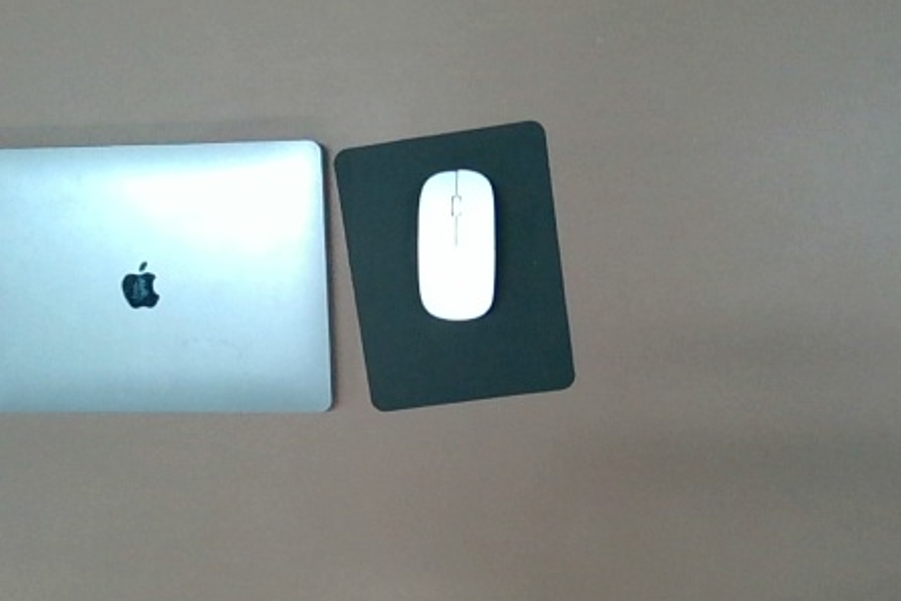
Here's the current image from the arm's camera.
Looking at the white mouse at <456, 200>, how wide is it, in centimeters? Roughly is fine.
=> 6 cm
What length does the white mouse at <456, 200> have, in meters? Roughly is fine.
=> 0.11 m
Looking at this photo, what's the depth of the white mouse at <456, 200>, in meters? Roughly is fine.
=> 0.59 m
